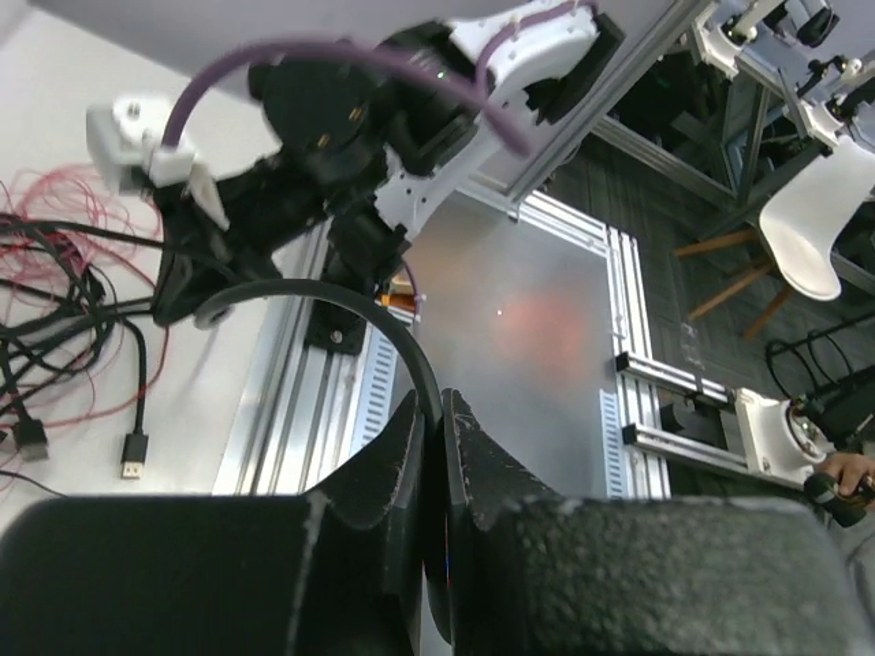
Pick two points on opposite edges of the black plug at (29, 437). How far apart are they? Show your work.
Actual size: about 3.8 cm
Endpoints: (28, 416), (32, 460)
Size in the image = sqrt((32 - 28)^2 + (460 - 416)^2) = 44 px
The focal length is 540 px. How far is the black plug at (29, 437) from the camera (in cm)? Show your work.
Distance from the camera = focal length * actual size / size in the image = 540 * 3.8 / 44 = 46.6 cm
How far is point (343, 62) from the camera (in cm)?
28.7
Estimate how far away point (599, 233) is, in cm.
103.2
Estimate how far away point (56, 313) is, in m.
0.520
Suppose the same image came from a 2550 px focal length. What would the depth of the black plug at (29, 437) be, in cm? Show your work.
Distance from the camera = focal length * actual size / size in the image = 2550 * 3.8 / 44 = 220.2 cm
